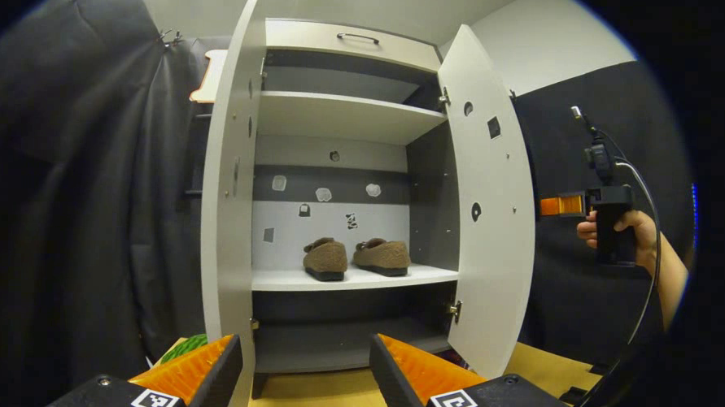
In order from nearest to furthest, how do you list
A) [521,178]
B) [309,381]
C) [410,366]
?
[410,366], [521,178], [309,381]

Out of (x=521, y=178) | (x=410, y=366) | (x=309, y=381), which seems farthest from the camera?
(x=309, y=381)

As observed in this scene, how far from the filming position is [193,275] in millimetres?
647

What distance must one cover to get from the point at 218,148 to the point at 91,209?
0.582 meters

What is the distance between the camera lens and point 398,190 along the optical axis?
0.827m

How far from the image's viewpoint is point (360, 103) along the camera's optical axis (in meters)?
0.582

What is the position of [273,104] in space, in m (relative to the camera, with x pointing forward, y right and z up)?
(0.547, -0.195, 0.271)

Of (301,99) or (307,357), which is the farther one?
(301,99)

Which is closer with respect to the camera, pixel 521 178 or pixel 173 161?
pixel 521 178

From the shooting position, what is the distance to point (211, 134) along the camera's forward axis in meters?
0.199

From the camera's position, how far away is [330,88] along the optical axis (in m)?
0.742

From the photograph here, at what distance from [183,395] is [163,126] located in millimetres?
921

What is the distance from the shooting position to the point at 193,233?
0.663 meters

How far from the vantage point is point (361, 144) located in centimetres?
80.1

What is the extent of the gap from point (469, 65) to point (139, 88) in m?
0.985

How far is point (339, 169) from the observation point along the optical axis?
0.768m

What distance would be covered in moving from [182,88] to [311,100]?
0.562 meters

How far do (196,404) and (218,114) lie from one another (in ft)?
0.818

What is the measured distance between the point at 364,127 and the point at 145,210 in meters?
0.714

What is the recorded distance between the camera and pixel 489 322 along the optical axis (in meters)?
0.425

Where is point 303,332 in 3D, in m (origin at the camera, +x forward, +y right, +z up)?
(0.577, -0.136, -0.376)

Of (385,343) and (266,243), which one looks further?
(266,243)

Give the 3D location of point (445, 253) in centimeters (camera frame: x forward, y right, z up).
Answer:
(63.0, 21.6, -13.9)
